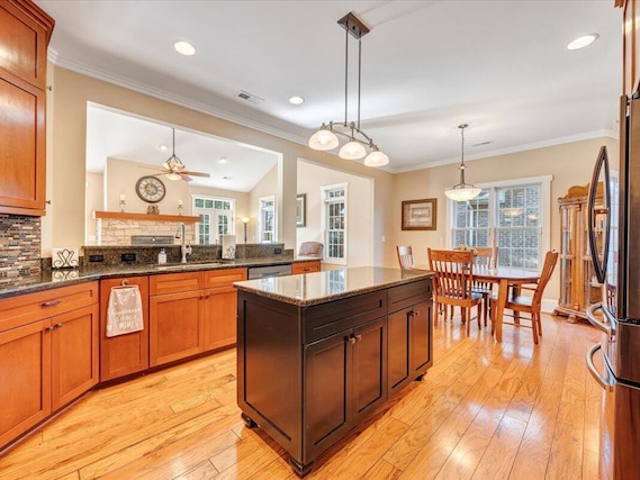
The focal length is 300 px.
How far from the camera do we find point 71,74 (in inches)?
96.0

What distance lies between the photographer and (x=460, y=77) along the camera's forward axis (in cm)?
289

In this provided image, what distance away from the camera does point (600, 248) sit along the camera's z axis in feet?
13.4

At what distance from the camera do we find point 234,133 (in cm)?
358

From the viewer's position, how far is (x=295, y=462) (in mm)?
1479

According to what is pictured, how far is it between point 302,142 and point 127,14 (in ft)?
8.45

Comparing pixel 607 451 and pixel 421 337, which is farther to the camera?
pixel 421 337

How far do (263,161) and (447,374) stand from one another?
22.2ft

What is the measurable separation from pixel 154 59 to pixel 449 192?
382 cm

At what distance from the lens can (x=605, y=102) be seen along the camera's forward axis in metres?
3.46

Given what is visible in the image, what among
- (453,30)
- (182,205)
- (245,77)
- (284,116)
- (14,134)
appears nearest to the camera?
(14,134)

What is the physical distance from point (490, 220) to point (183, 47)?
516 centimetres

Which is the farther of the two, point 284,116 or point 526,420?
point 284,116

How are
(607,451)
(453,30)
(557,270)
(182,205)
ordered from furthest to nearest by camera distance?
1. (182,205)
2. (557,270)
3. (453,30)
4. (607,451)

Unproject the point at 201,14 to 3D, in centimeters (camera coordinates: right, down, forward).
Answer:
(-82, -157, 204)

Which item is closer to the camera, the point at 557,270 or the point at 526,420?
the point at 526,420

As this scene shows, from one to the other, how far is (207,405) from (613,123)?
574 cm

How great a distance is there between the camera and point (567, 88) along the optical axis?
312 centimetres

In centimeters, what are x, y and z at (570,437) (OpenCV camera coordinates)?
(146, 116, 178)

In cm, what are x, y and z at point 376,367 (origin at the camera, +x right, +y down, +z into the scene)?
(35, 79, 187)

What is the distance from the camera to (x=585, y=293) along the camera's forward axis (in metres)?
3.96

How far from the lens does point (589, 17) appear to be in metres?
2.11

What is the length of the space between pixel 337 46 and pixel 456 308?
13.6ft
